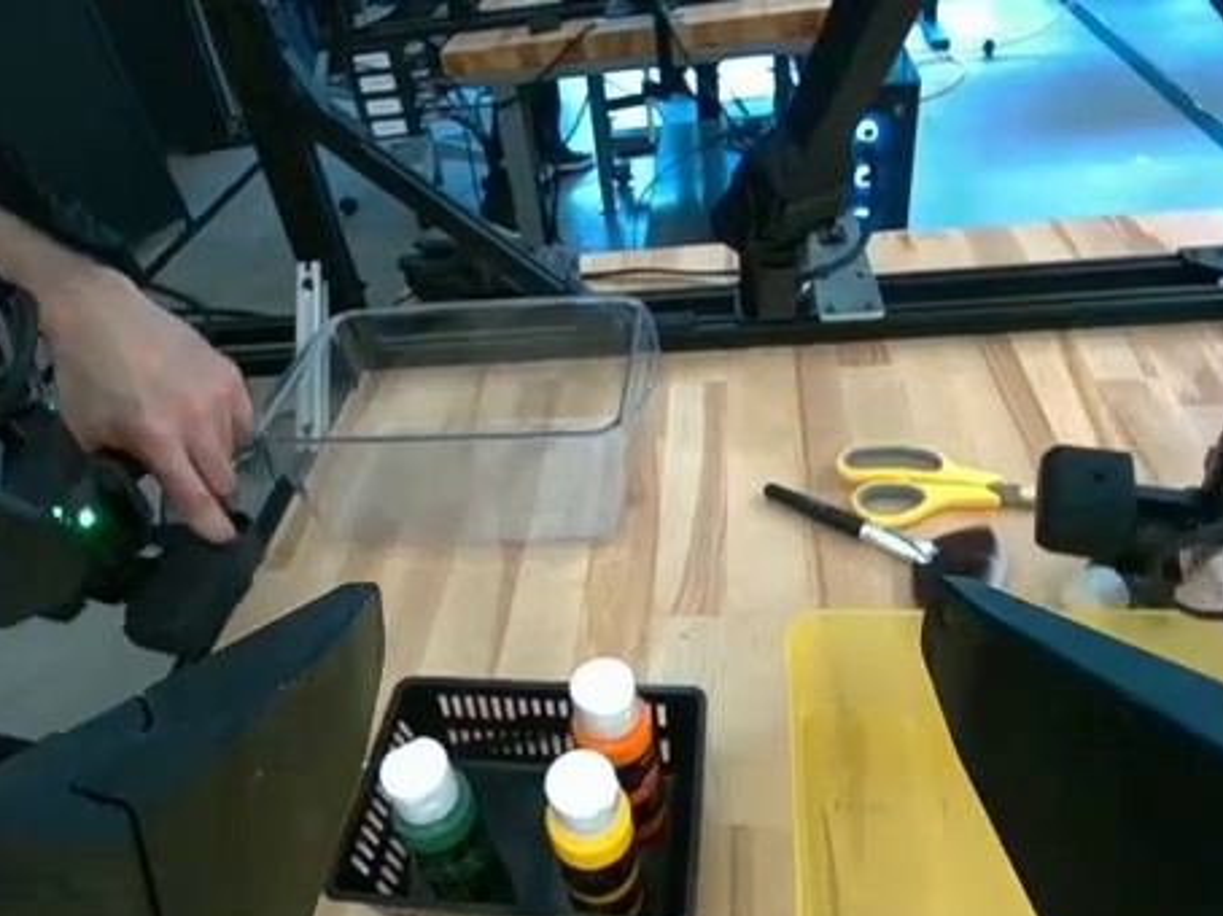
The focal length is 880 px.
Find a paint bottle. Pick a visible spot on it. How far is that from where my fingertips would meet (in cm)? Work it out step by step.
Where the fingertips would meet: at (679, 629), depth ≈ 10.9 cm
Paint bottle: at (588, 820), depth ≈ 32.8 cm
Forward = object depth - fingertip depth = 32.8 - 10.9 = 21.9 cm
Right of the fingertips ≈ -1.3 cm
Down from the fingertips ≈ 10.9 cm
Straight-line distance = √(forward² + right² + down²) = √(21.9² + (-1.3)² + 10.9²) = 24.5 cm
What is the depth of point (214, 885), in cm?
6.7
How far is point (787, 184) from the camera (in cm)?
60.5
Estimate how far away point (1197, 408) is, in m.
0.59
